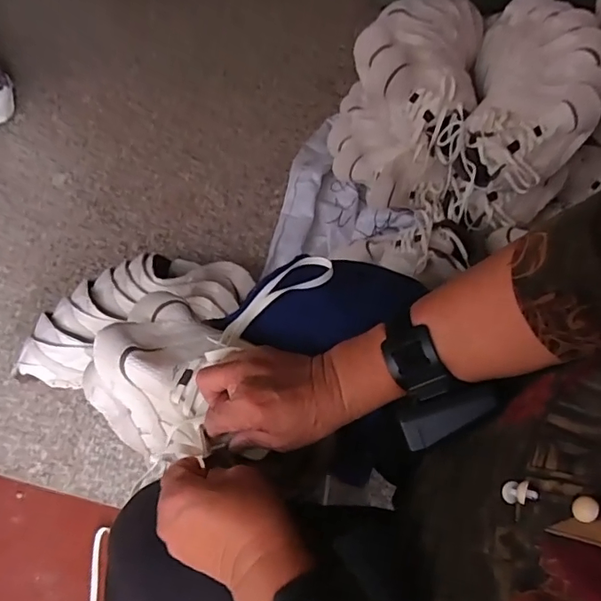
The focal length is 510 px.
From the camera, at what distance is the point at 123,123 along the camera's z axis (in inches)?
48.97

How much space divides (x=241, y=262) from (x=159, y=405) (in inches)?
23.63

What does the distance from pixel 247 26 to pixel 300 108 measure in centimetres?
28.3

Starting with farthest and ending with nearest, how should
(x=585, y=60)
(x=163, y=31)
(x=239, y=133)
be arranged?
1. (x=163, y=31)
2. (x=239, y=133)
3. (x=585, y=60)

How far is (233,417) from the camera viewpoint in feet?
1.193

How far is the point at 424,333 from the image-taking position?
35.6cm

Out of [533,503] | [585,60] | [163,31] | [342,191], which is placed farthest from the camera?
[163,31]

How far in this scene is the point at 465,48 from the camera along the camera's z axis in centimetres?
93.7

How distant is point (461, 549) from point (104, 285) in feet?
2.425

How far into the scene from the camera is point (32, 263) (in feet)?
3.443

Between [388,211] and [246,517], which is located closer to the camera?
[246,517]

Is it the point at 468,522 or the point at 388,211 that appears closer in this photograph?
the point at 468,522

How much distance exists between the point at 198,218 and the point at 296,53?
51.0cm

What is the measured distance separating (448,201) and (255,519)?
0.782 meters

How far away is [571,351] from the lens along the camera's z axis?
0.317 meters

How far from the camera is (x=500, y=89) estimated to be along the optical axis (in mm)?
856

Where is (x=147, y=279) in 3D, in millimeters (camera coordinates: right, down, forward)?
(-251, -30, 851)

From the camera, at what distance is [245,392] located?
1.176ft

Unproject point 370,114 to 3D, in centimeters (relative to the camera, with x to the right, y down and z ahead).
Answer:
(13.7, -35.2, 102.6)

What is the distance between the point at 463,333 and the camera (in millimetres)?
343

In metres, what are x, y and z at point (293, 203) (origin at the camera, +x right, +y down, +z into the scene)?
(-0.013, -0.184, 1.034)

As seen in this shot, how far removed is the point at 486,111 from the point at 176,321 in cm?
61.6

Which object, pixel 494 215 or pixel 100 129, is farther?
pixel 100 129
